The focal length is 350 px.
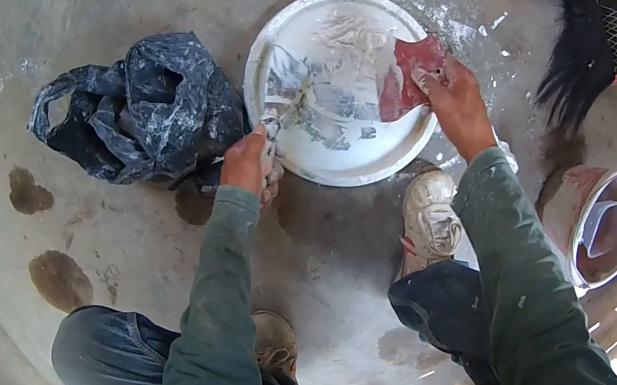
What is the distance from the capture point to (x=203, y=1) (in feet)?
1.487

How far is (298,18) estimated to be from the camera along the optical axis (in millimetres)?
465

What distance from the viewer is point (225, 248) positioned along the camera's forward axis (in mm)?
366

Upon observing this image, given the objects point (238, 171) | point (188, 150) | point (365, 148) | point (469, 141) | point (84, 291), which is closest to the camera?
point (469, 141)

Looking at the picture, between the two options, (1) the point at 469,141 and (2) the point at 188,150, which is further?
(2) the point at 188,150

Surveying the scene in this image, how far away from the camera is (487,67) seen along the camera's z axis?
49.7cm

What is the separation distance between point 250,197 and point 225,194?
1.15 inches

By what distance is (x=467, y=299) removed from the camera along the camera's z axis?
421 millimetres

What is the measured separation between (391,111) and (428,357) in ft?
1.858

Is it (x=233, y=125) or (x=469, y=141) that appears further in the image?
(x=233, y=125)

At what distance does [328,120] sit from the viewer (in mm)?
516

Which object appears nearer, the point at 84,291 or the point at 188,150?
the point at 188,150

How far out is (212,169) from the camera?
0.501 meters

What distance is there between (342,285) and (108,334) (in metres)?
0.404

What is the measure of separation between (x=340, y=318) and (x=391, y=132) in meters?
0.357

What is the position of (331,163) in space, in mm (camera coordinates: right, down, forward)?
(35, -45, 532)

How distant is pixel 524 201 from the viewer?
0.310 meters

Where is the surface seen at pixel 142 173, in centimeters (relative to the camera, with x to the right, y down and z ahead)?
(-21.8, -2.2, 41.6)

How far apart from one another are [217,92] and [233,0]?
15.2 centimetres

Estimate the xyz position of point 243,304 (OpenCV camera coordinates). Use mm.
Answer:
(-73, 125, 368)

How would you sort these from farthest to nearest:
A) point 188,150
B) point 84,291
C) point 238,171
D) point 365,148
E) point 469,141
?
point 84,291, point 365,148, point 188,150, point 238,171, point 469,141

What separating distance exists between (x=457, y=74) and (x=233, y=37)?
1.067 feet

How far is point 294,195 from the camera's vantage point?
0.551 meters
